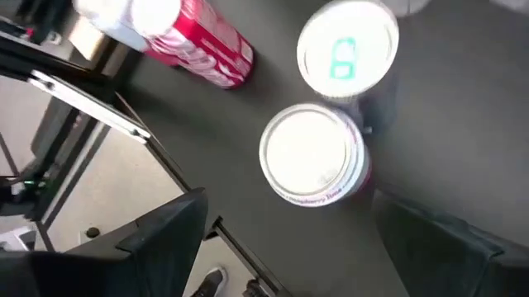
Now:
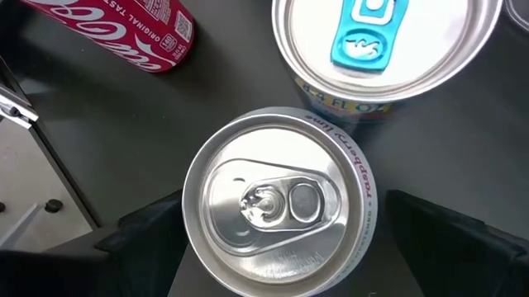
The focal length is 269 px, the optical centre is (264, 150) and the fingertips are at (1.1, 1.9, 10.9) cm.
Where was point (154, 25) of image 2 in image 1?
[230, 54]
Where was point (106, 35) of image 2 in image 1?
[204, 66]
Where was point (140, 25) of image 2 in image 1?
[223, 56]
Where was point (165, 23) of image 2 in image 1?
[236, 51]
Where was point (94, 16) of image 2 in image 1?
[200, 55]
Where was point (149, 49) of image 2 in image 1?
[227, 71]
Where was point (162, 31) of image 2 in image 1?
[235, 57]
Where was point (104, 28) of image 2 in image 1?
[204, 62]
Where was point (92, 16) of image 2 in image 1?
[199, 55]
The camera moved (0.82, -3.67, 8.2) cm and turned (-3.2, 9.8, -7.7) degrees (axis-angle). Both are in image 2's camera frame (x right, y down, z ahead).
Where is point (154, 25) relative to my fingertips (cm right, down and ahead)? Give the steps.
Same point in image 1: (230, 54)
Lens distortion: small
With the camera's turn undone = (230, 54) rotated by (3.2, -9.8, 7.7) degrees = (196, 26)
Disparity in x = 196 − 154 = 42 px
Pixels from centre = 196 − 264 = -68 px
Depth = (focal length × move right − pixels from centre × move ahead) ÷ disparity = (269 × 0.82 − (-68) × 8.2) ÷ 42 = (220.58 − (-557.6)) ÷ 42 = 778.18 ÷ 42 = 18.5 cm
Right of the camera = (x − centre x) × depth ÷ focal length = (154 − 264) × 18.5 ÷ 269 = -7.6 cm
Down from the camera = (y − centre y) × depth ÷ focal length = (25 − 150) × 18.5 ÷ 269 = -8.6 cm
From the fingertips = (right, down, depth) − fingertips = (-7.6, -8.6, 18.5) − (1.1, 1.9, 10.9) = (-8.7, -10.5, 7.6) cm
Between the fingers? no
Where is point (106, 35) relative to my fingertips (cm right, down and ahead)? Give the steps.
Same point in image 1: (204, 66)
Lens distortion: small
With the camera's turn undone = (204, 66) rotated by (3.2, -9.8, 7.7) degrees = (166, 33)
Disparity in x = 166 − 106 = 60 px
Pixels from centre = 166 − 264 = -98 px
Depth = (focal length × move right − pixels from centre × move ahead) ÷ disparity = (269 × 0.82 − (-98) × 8.2) ÷ 60 = (220.58 − (-803.6)) ÷ 60 = 1024.18 ÷ 60 = 17.1 cm
Right of the camera ≈ -10.2 cm
Down from the camera ≈ -7.4 cm
From the fingertips = (right, down, depth) − fingertips = (-10.2, -7.4, 17.1) − (1.1, 1.9, 10.9) = (-11.3, -9.3, 6.2) cm
Between the fingers? no
